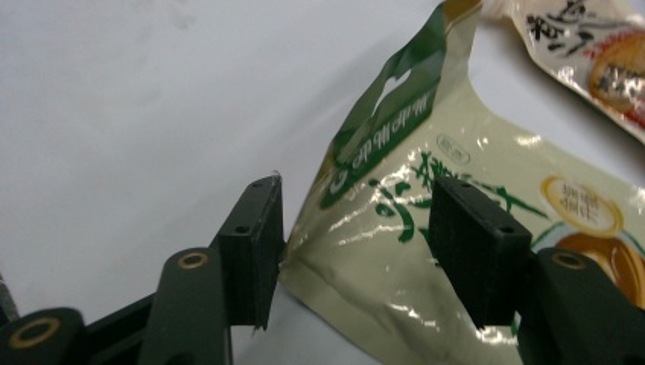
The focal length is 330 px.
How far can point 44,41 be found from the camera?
17.3 centimetres

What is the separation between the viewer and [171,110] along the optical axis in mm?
157

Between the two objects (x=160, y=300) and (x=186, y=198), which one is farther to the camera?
(x=186, y=198)

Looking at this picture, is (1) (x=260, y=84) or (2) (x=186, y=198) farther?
(1) (x=260, y=84)

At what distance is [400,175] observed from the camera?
0.130 metres

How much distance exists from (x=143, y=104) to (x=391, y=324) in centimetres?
14.7

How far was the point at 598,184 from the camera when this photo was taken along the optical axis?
0.148m

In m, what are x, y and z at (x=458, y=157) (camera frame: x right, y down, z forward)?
(0.062, -0.012, 0.151)

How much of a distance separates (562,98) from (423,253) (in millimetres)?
128

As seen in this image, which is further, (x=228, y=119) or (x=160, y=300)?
(x=228, y=119)

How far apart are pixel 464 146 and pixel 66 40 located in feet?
0.699

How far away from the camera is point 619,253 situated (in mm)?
132

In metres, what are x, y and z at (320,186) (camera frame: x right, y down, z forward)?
(-0.001, 0.001, 0.102)

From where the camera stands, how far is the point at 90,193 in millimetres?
136

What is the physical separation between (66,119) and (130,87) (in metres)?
0.031

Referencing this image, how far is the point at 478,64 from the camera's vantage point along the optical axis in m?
0.180

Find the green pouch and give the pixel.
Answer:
(426, 251)

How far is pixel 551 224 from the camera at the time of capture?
0.453 feet
